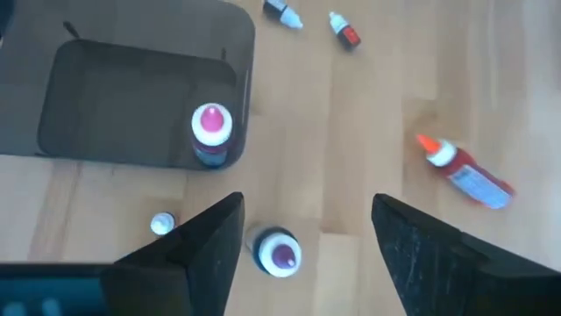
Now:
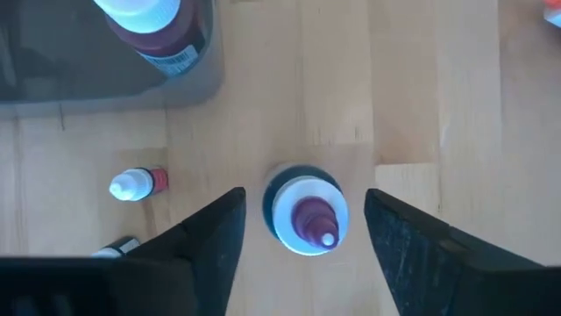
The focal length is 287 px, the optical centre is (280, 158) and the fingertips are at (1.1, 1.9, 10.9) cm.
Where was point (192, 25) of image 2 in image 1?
[233, 143]
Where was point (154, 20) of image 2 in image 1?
[216, 140]
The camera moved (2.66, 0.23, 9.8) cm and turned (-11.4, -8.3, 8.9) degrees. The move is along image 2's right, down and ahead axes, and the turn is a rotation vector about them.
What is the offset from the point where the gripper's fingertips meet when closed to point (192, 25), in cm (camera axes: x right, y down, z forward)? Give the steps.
Same point in image 1: (233, 143)
Lens distortion: small
Corrected for the turn = (233, 143) rotated by (11.4, 8.3, -8.9) degrees = (268, 90)
Disparity in x = 268 − 192 = 76 px
Pixels from centre = 268 − 280 = -12 px
Depth = (focal length × move right − pixels from centre × move ahead) / disparity = (287 × 2.66 − (-12) × 9.8) / 76 = (763.42 − (-117.6)) / 76 = 881.02 / 76 = 11.6 cm
Right of the camera = (x − centre x) × depth / focal length = (192 − 280) × 11.6 / 287 = -3.6 cm
Down from the camera = (y − centre y) × depth / focal length = (25 − 158) × 11.6 / 287 = -5.4 cm
Offset = (right, down, depth) − fingertips = (-3.6, -5.4, 11.6) − (1.1, 1.9, 10.9) = (-4.7, -7.3, 0.7) cm
Is that point where the fingertips would close? no
